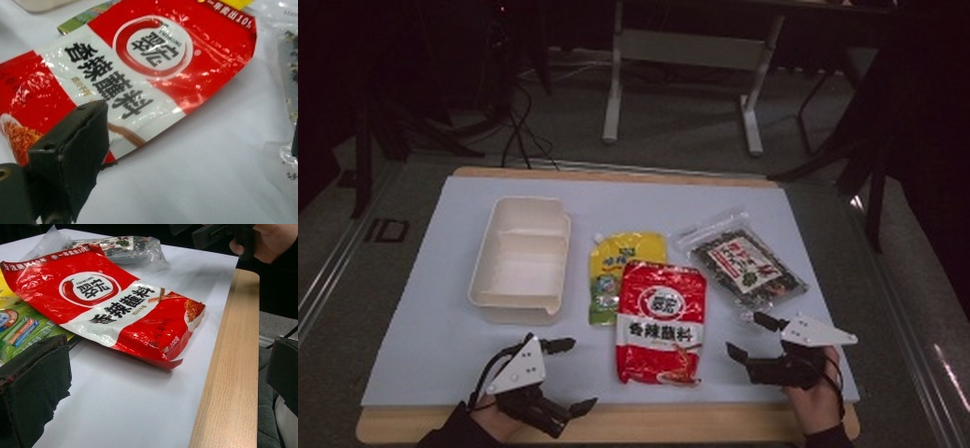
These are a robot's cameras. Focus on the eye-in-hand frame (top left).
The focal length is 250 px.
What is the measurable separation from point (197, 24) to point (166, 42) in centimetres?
3.2

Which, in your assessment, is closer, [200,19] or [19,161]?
[19,161]

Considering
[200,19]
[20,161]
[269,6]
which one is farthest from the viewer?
[269,6]

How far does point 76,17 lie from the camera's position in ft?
0.965

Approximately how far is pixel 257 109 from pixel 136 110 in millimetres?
99

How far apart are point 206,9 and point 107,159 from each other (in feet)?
0.517

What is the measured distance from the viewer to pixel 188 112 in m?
0.183

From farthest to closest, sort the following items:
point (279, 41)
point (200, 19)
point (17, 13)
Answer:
point (17, 13), point (279, 41), point (200, 19)

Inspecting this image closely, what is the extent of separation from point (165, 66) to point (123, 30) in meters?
0.066

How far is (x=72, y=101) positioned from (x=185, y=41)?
0.355ft

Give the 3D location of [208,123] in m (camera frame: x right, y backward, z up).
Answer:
(0.047, -0.194, -0.009)

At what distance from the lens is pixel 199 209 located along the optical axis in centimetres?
15.1

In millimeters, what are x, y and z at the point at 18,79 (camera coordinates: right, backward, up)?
(-103, -210, 26)

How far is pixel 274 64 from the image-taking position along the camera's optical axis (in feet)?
0.774

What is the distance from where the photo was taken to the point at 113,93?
204 mm

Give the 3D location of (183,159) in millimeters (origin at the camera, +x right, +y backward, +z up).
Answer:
(25, -175, -33)

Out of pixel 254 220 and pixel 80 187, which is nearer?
pixel 80 187

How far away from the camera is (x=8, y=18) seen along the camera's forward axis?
0.340 meters

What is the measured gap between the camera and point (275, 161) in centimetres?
16.6

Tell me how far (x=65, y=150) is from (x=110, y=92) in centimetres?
13.9

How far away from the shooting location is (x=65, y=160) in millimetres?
68

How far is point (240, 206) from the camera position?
0.149 m

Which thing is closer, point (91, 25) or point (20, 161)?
point (20, 161)
